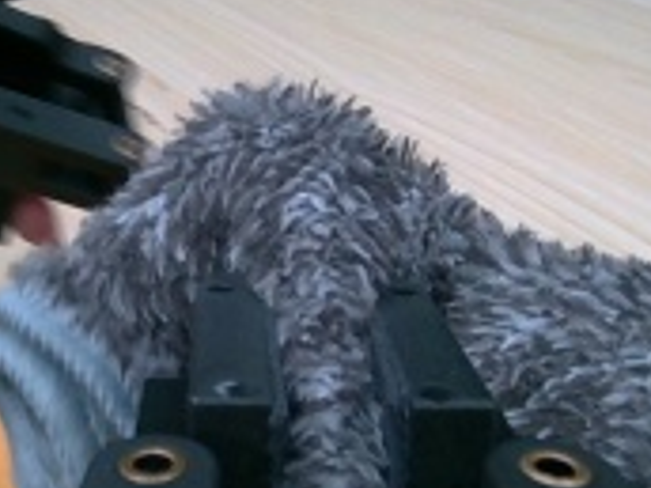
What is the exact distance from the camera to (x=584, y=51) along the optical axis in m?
0.492

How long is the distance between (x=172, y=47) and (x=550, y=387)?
425 mm

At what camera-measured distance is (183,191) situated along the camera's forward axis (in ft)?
0.342

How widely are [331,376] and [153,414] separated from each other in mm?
19

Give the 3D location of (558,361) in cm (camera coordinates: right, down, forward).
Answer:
(2.6, 1.4, 9.8)

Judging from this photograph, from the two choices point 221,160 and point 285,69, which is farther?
point 285,69

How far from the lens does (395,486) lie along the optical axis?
0.077 m

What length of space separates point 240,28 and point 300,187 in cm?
42.5

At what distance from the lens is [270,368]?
7.8 cm

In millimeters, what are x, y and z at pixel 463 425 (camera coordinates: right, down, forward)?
(12, 16, 72)

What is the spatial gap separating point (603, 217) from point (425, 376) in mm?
306

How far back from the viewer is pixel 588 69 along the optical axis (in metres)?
0.472

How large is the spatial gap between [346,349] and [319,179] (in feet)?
0.078

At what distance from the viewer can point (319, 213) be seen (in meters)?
0.099

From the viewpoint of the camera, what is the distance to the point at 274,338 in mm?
86

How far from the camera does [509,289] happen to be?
0.332 feet

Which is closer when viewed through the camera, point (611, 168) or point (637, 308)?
point (637, 308)

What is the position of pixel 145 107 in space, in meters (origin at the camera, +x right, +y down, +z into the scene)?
(-0.094, -0.071, 0.423)

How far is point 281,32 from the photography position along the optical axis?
0.502m

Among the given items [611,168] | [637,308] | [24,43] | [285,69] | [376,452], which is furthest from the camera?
[285,69]

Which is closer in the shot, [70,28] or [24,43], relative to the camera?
[24,43]

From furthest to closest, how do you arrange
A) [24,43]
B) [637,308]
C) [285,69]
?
[285,69] > [24,43] > [637,308]
